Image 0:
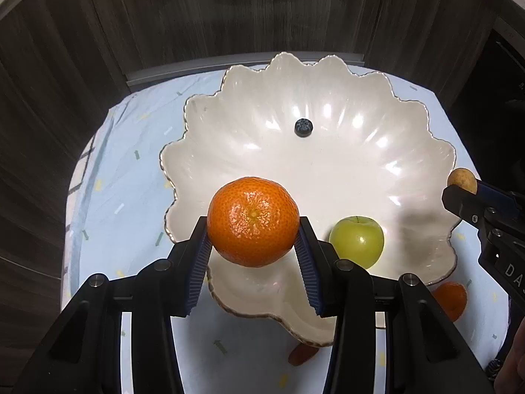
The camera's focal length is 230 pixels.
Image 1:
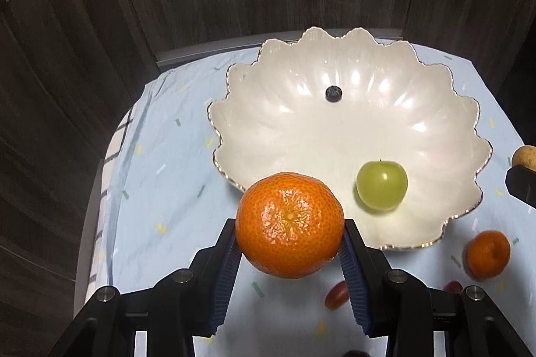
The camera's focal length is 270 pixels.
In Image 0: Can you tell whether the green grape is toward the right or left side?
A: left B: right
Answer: B
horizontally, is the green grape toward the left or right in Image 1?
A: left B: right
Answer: B
